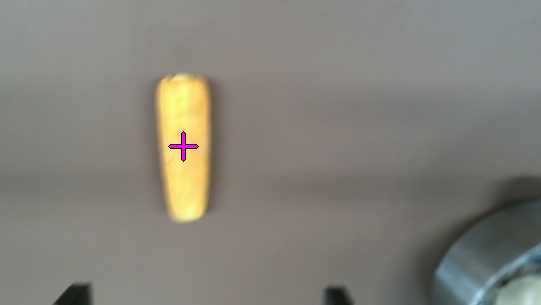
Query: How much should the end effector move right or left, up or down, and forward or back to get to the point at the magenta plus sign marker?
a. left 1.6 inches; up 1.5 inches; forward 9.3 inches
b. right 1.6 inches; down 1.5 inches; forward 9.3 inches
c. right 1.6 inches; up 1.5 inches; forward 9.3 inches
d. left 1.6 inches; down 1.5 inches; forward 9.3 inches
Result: a.
